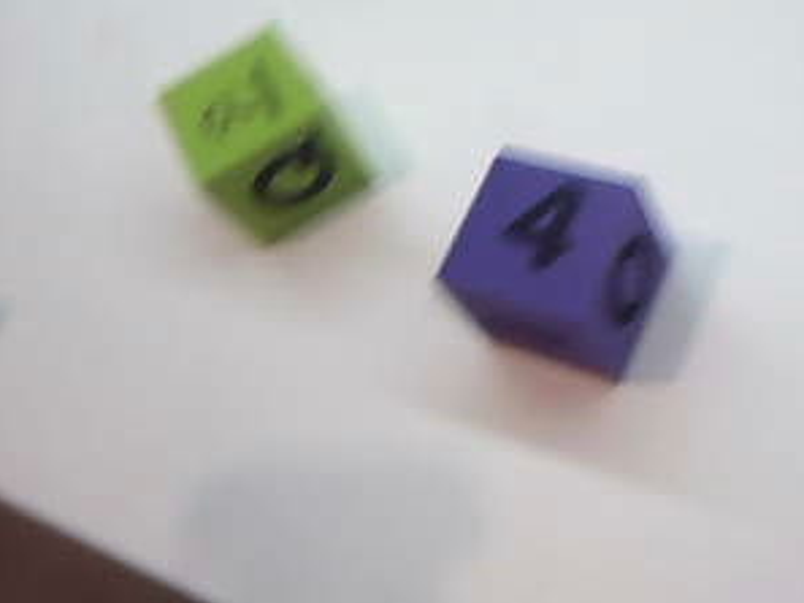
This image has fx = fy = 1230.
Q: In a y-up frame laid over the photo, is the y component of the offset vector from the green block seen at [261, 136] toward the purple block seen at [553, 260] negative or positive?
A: negative
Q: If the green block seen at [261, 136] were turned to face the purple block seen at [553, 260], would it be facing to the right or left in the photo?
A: right
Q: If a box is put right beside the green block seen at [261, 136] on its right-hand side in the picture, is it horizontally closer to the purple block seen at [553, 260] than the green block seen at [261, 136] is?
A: yes
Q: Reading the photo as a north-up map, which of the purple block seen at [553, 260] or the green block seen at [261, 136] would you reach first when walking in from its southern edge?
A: the purple block
